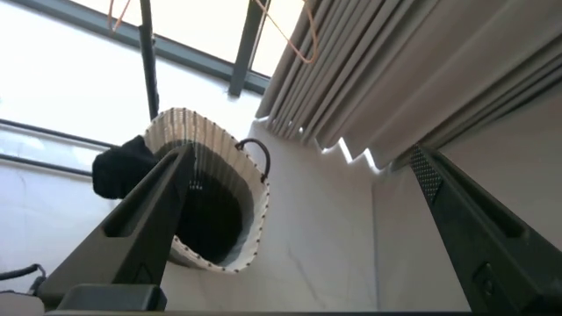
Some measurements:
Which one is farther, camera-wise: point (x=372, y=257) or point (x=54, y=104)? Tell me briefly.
Farther: point (x=372, y=257)
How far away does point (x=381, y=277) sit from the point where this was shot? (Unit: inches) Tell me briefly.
Close to 52.4 inches.
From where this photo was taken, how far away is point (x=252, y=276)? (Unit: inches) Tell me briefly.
I'd estimate 45.6 inches.
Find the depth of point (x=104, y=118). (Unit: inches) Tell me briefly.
I'd say 44.2 inches.
